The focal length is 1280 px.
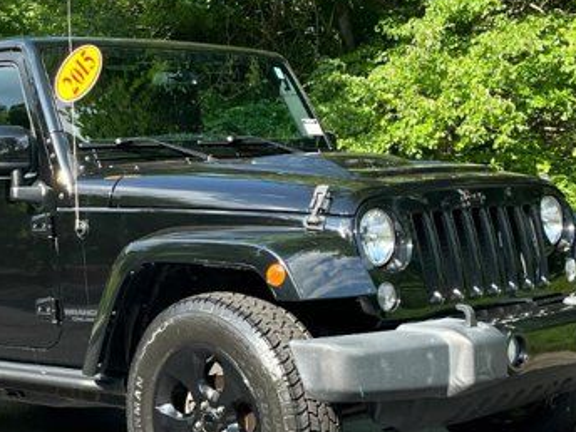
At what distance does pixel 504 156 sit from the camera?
14.8 m

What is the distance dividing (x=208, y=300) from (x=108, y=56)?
1.63 metres

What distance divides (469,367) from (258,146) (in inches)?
74.5

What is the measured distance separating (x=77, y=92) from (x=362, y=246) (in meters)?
1.63

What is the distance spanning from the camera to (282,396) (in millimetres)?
4337

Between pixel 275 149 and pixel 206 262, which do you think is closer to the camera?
pixel 206 262

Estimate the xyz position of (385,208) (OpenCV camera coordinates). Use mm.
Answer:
(349, -26, 4626)

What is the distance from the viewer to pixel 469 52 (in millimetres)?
14185

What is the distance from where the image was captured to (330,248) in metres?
4.44

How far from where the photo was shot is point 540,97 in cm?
1416

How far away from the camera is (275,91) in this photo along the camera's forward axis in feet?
21.1

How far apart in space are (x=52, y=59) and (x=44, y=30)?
12.6m

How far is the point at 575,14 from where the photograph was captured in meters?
15.1

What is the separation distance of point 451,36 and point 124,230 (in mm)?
10148

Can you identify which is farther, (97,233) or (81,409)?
(81,409)

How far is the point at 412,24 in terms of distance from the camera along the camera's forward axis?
1459cm

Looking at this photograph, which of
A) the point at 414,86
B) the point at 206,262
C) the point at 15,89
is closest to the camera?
the point at 206,262

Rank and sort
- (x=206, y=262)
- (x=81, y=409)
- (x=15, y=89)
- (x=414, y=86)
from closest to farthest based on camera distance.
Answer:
(x=206, y=262), (x=15, y=89), (x=81, y=409), (x=414, y=86)

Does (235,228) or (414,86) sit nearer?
(235,228)

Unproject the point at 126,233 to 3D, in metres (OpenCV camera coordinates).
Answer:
(-0.64, 0.07, 5.05)

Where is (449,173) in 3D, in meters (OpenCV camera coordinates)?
(0.64, -0.17, 5.13)

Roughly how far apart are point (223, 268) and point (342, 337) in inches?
25.0

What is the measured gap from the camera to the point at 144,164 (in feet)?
17.7
